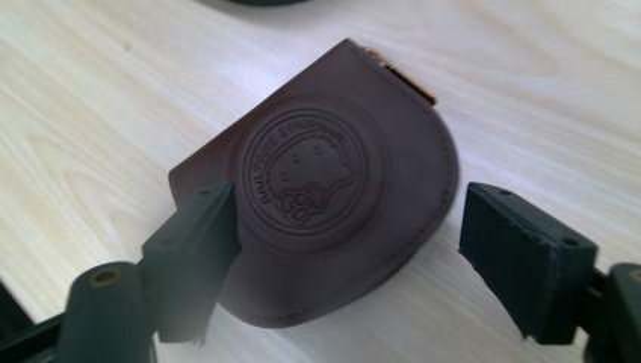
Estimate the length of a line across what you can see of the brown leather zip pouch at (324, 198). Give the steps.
Actual size: about 8.3 cm
Edges: (256, 107), (385, 279)
Apparent size = sqrt((385 - 256)^2 + (279 - 107)^2) = 215 px
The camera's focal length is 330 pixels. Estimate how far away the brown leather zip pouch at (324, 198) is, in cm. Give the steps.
Depth = focal length * actual size / apparent size = 330 * 8.3 / 215 = 12.7 cm
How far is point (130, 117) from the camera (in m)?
0.184
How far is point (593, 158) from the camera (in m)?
0.126
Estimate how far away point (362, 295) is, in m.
0.115
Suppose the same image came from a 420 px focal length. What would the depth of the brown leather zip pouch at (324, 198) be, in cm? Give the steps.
Depth = focal length * actual size / apparent size = 420 * 8.3 / 215 = 16.2 cm
